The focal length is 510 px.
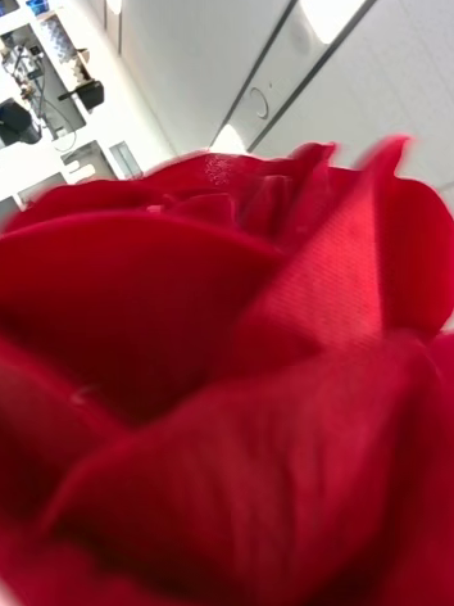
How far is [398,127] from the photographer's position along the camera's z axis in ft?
8.424

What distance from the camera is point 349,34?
2497mm

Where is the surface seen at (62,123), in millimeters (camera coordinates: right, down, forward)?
(-1849, -2013, 5489)

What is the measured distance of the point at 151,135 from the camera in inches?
228.11

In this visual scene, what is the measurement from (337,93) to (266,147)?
111.5 cm

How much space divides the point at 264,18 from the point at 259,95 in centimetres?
57.1

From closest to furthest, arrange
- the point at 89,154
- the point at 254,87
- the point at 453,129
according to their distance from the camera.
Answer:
1. the point at 453,129
2. the point at 254,87
3. the point at 89,154

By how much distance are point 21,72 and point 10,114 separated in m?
0.215

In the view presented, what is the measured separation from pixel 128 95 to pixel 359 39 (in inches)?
153.93

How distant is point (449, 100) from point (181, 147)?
3760 millimetres

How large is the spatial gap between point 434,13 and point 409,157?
2.398 feet

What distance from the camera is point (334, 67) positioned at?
107.60 inches

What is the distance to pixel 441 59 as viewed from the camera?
2127 millimetres

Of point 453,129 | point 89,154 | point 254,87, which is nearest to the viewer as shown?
point 453,129

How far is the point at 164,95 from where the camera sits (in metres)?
5.169

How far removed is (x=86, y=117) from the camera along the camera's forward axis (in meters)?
5.552

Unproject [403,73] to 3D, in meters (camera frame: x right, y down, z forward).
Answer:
(0.831, -1.083, 2.350)

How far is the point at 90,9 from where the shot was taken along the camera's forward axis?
5.659 m

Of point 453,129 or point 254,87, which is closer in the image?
point 453,129

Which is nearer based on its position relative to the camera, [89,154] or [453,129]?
[453,129]

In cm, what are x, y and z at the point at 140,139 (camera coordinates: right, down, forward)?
(-100.8, -190.9, 574.7)

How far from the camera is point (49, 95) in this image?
5.442m
